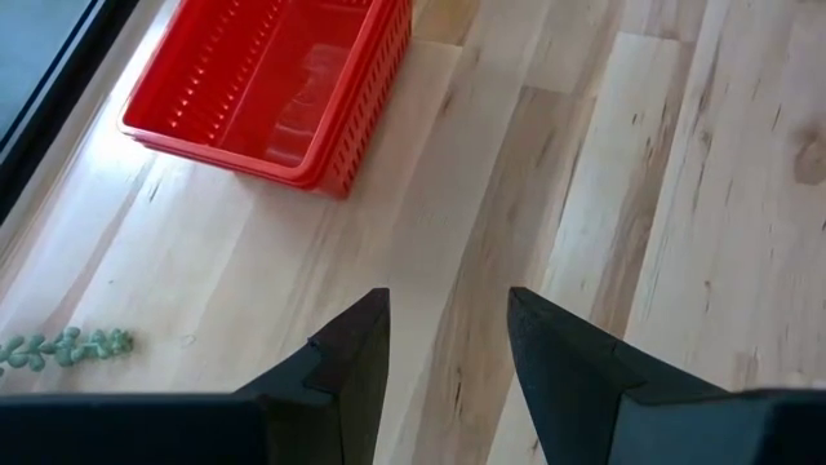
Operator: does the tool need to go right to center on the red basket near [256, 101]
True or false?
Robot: false
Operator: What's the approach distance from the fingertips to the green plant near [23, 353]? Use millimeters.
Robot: approx. 114mm
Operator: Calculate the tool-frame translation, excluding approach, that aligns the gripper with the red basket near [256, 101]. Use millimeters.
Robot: 114mm to the left / 46mm up
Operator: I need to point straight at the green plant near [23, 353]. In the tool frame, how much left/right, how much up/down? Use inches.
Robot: 9.8in to the left / 3.8in down
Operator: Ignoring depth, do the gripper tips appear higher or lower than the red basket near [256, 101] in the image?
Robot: lower
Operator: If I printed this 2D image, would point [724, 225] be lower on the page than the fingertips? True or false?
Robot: false
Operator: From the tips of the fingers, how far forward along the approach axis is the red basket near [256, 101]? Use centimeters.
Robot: approx. 18.4cm
